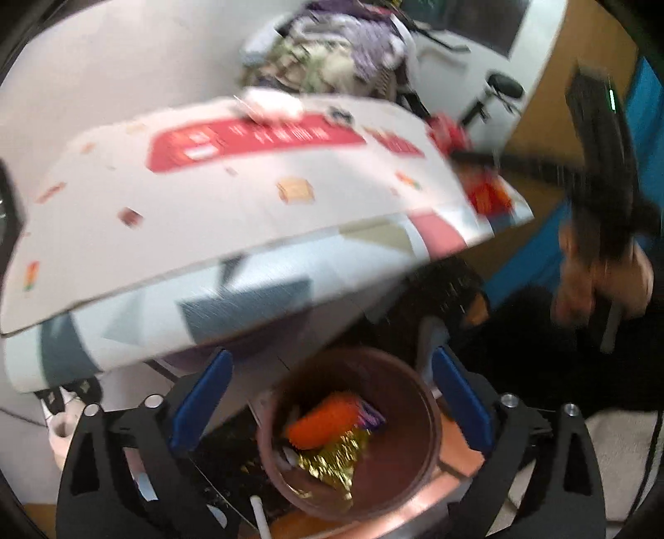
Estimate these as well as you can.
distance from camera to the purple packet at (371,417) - 42.2 centimetres
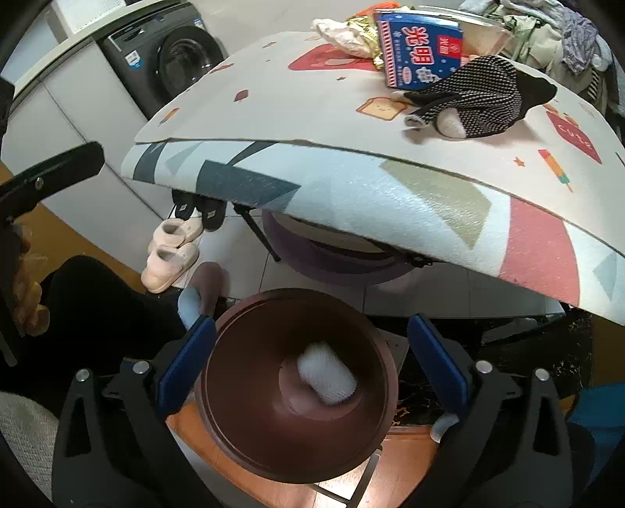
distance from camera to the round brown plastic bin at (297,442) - 29.3 centimetres
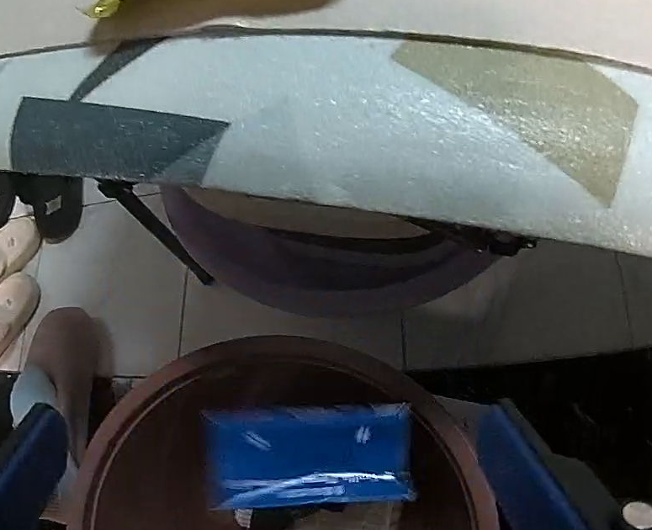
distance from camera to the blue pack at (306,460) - 23.8 centimetres
